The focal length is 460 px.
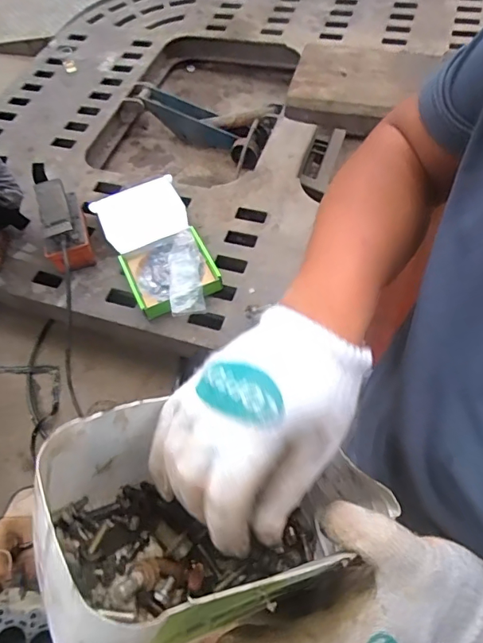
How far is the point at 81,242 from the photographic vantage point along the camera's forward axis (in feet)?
4.718

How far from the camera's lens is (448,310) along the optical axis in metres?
0.321

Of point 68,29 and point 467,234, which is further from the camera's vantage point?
point 68,29

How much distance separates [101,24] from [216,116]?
3.150ft

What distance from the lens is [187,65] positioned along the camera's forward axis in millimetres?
2244

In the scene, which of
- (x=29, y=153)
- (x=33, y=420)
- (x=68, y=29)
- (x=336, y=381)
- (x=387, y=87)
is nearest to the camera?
(x=336, y=381)

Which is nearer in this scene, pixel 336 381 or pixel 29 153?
pixel 336 381

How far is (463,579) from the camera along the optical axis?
27.5cm

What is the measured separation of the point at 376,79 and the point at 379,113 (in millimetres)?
61

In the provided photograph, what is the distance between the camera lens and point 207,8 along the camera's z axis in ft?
7.388

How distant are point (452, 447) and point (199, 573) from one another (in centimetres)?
19.4

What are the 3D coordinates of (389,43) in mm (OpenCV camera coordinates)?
(637, -1202, 2007)

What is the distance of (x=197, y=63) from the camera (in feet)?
7.416

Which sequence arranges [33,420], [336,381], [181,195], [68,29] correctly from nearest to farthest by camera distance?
[336,381] → [33,420] → [181,195] → [68,29]

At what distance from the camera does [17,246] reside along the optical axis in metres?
1.580

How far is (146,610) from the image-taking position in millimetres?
290

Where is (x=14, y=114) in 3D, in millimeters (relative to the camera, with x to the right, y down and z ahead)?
(-1029, -940, 2067)

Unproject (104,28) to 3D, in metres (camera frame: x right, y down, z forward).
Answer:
(-0.698, -1.493, 2.331)

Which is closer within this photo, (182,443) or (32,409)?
(182,443)

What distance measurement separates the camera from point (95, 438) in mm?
287

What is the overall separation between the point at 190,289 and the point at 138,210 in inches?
19.04

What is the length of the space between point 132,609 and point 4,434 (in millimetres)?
1369

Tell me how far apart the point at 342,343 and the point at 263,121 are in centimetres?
175.7
